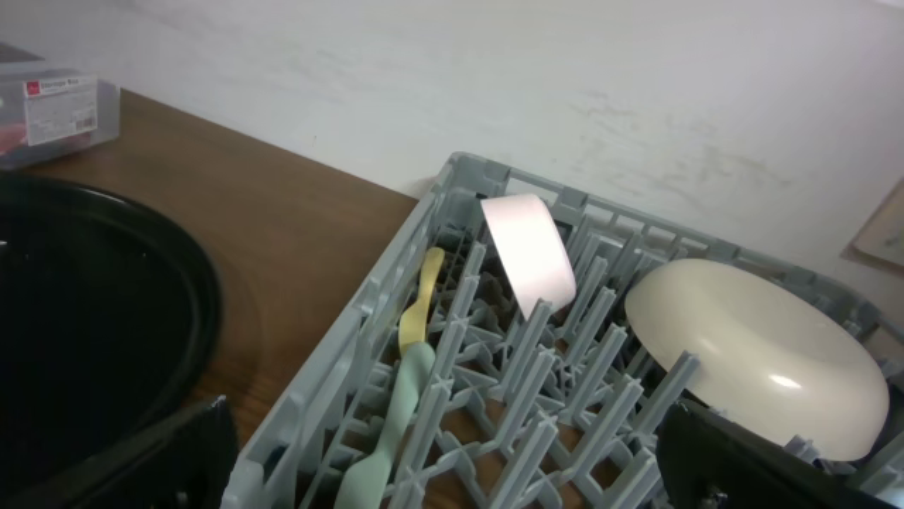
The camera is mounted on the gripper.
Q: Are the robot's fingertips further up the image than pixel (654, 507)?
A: yes
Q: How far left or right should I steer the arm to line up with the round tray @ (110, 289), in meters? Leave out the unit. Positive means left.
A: 0.250
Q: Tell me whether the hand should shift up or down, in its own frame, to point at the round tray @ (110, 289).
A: down
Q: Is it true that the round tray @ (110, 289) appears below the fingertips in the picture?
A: no
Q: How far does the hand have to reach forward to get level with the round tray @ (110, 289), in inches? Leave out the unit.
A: 8.7
